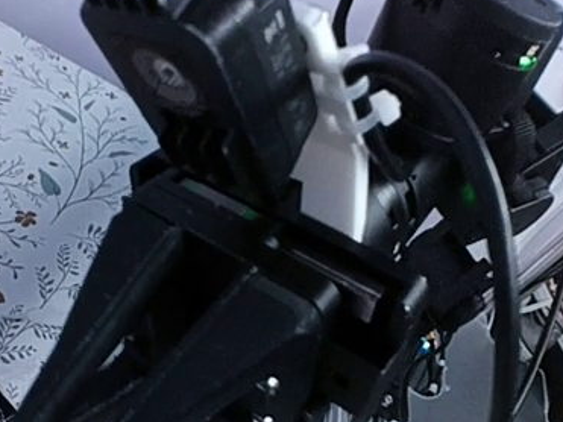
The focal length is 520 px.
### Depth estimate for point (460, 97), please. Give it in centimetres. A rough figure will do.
16

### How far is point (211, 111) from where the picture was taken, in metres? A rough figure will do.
0.10

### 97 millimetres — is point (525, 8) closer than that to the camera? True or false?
false

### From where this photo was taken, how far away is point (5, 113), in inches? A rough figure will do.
17

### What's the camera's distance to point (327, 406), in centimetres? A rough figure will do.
15

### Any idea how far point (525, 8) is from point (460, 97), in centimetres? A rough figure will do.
4

